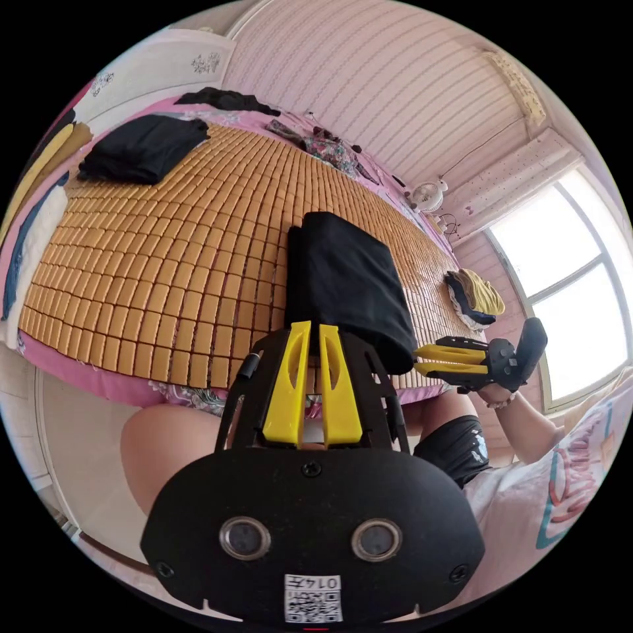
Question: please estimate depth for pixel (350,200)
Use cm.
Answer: Around 54.3cm.

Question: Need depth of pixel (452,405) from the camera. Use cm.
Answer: Around 42.6cm.

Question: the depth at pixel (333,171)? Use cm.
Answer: Around 60.2cm.

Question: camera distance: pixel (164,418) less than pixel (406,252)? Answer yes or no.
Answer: Yes.

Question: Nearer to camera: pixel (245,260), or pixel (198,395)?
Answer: Pixel (198,395).

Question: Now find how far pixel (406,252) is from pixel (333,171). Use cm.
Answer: Around 44.2cm.

